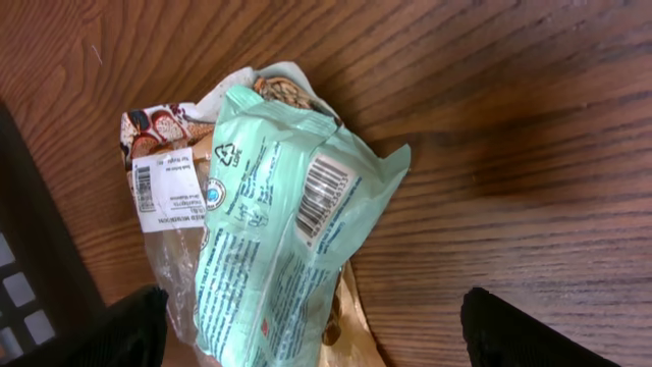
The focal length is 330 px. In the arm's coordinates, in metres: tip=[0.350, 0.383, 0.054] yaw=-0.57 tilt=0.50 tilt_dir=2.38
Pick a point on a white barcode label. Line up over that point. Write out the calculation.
White barcode label: pixel (331, 176)
Going straight down, the gripper lands at: (356, 260)
Error right in the image ≈ -0.009 m
Error up in the image ≈ 0.030 m
Image right, in the arm's axes = (cos(yaw), sin(yaw)) = (cos(-0.57), sin(-0.57)) = (0.842, -0.540)
Image up, in the arm's axes = (-sin(yaw), cos(yaw)) = (0.540, 0.842)
Move = error right × image right + error up × image up = -0.009 × (0.842, -0.540) + 0.030 × (0.540, 0.842) = (0.009, 0.030) m
Target = tip + move = (0.350, 0.383) + (0.009, 0.030) = (0.359, 0.413) m
Length of the move = √(0.009² + 0.030²) = 0.031 m
Already lined up (within 0.02 m)? 0.031 ≥ 0.02, so no
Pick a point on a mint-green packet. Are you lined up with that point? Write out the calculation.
Mint-green packet: pixel (302, 185)
Going straight down, the gripper lands at: (356, 260)
Error right in the image ≈ -0.021 m
Error up in the image ≈ 0.025 m
Image right, in the arm's axes = (cos(yaw), sin(yaw)) = (cos(-0.57), sin(-0.57)) = (0.842, -0.540)
Image up, in the arm's axes = (-sin(yaw), cos(yaw)) = (0.540, 0.842)
Move = error right × image right + error up × image up = -0.021 × (0.842, -0.540) + 0.025 × (0.540, 0.842) = (-0.004, 0.032) m
Target = tip + move = (0.350, 0.383) + (-0.004, 0.032) = (0.346, 0.415) m
Length of the move = √((-0.004)² + 0.032²) = 0.032 m
Lined up (within 0.02 m)? 0.032 ≥ 0.02, so no
